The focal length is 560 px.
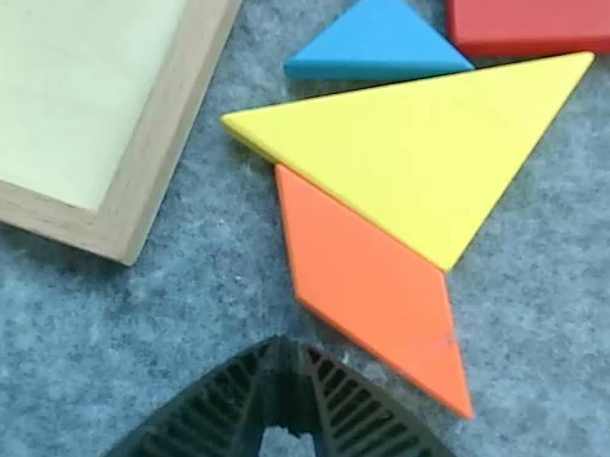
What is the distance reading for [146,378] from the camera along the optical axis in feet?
0.425

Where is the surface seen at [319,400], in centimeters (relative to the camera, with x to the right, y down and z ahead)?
(0.3, 3.1, 10.0)

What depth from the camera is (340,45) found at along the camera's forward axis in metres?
0.140

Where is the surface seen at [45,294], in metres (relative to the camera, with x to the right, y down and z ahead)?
(-0.062, 0.016, 0.135)

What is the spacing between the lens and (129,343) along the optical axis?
132mm

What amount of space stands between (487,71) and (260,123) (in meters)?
0.056

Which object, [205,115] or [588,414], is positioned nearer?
[588,414]

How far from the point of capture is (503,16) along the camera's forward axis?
0.456 feet

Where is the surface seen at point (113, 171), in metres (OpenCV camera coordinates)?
(-0.046, -0.014, 0.138)

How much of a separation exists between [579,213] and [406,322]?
0.169 ft

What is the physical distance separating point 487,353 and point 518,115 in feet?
0.185

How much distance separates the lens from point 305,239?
12.6cm

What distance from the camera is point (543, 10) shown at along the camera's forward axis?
0.454 feet

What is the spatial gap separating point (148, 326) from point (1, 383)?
0.036m

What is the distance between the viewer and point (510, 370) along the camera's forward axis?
126mm

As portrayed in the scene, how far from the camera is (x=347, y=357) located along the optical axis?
129 mm

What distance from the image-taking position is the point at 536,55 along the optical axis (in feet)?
0.467

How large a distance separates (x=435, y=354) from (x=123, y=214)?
77mm

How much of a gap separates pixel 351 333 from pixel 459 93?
0.063 metres
